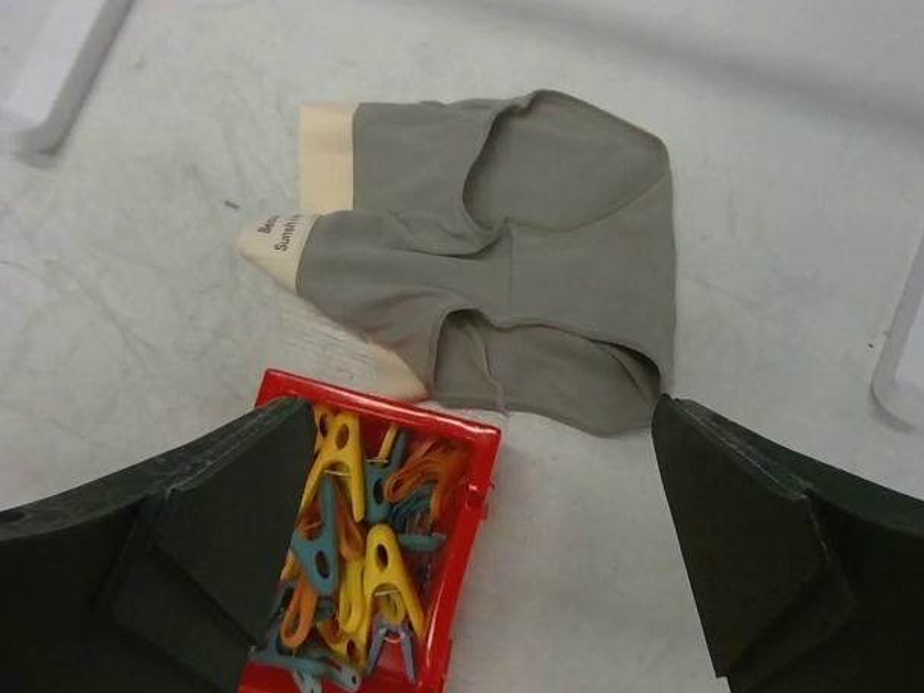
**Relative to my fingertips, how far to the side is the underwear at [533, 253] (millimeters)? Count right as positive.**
34

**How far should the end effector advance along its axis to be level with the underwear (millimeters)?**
199

